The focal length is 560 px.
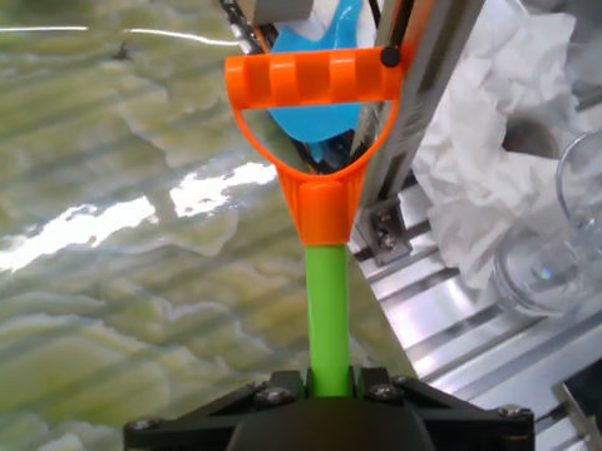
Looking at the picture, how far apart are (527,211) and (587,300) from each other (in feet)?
0.297

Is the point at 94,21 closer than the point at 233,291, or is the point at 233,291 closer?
the point at 233,291

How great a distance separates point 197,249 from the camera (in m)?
0.413

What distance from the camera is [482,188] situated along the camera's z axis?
0.406 m

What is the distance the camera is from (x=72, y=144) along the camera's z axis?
1.442 feet

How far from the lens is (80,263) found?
40.5 centimetres

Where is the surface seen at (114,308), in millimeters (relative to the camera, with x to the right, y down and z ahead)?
(-125, 56, 394)

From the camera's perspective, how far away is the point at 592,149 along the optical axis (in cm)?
34.2

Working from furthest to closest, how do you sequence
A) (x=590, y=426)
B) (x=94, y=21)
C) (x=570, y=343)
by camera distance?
(x=94, y=21)
(x=570, y=343)
(x=590, y=426)

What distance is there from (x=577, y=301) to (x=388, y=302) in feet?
0.454

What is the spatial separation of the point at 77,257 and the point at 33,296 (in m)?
0.037

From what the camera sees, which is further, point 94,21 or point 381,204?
point 94,21

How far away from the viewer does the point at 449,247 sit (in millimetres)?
414

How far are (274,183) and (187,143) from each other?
0.074 metres

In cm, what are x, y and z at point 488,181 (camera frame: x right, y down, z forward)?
(13.8, -3.3, 40.8)

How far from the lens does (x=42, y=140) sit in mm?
439

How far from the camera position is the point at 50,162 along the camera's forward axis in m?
0.433

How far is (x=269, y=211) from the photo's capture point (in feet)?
1.400

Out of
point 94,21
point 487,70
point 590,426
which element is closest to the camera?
point 590,426

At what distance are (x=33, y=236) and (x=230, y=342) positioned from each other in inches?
6.19

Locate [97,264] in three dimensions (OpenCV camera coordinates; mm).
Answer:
(-140, 27, 405)

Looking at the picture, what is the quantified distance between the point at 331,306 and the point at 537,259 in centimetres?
30.7

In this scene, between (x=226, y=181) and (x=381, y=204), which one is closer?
(x=381, y=204)
